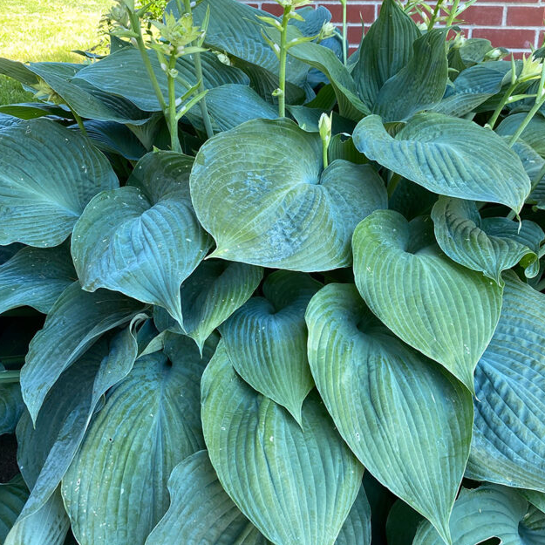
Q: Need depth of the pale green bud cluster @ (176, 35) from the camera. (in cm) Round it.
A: I'd estimate 111 cm.
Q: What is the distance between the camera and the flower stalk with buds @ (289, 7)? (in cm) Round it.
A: 113 cm.
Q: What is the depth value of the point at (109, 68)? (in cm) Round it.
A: Around 119 cm.
